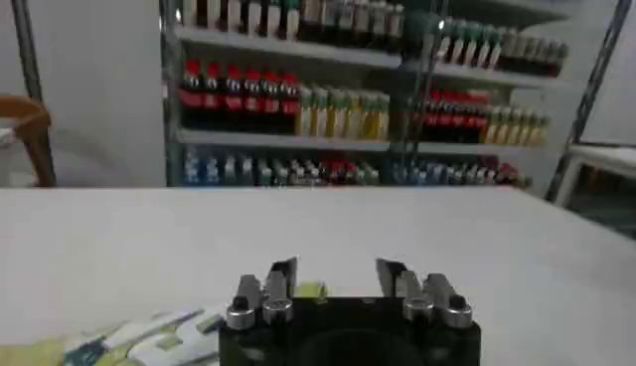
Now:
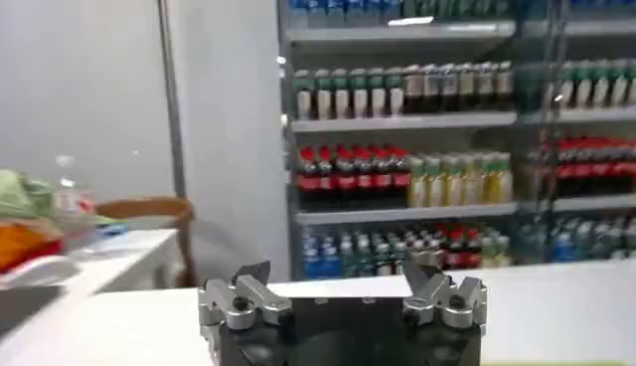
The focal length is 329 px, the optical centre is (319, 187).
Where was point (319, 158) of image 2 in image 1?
[206, 74]
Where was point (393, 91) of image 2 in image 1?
[289, 12]
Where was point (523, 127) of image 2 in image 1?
[404, 74]
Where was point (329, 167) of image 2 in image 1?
[216, 85]
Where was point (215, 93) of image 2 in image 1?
out of view
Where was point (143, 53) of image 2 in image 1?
out of view
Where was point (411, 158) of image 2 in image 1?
[302, 87]
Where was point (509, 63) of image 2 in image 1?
[402, 7]
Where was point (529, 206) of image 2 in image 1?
[398, 146]
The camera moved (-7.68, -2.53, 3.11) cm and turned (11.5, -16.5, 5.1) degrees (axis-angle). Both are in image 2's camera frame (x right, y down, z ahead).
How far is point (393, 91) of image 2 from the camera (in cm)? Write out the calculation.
Match in image 1: (289, 12)
Lens distortion: small
Corrected for the turn = (289, 12) rotated by (-11.5, 16.5, -5.1) degrees = (372, 88)
Shift in x = 372 - 393 = -21 px
Pixels from centre = 372 - 319 = 53 px
Depth = (focal length · move right - pixels from centre · move ahead) / shift = (329 · (-7.68) - 53 · 3.11) / (-21) = (-2526.72 - 164.83) / (-21) = -2691.55 / (-21) = 128.2 cm
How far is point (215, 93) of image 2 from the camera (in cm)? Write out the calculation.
Match in image 1: out of view, so can't triangulate
Depth ≈ 175.9 cm
